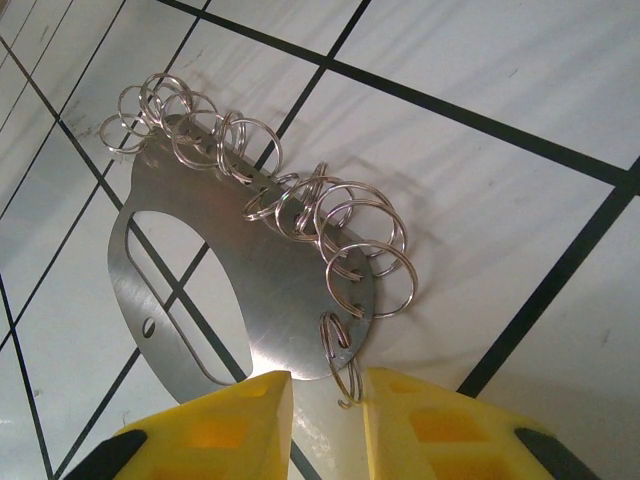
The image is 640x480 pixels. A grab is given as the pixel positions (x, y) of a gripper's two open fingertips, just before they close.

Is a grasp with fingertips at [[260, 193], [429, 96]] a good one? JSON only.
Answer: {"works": false, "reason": "misses"}

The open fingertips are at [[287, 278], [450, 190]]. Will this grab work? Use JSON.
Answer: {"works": true}

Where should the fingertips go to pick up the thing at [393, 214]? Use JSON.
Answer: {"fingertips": [[292, 267], [445, 195]]}

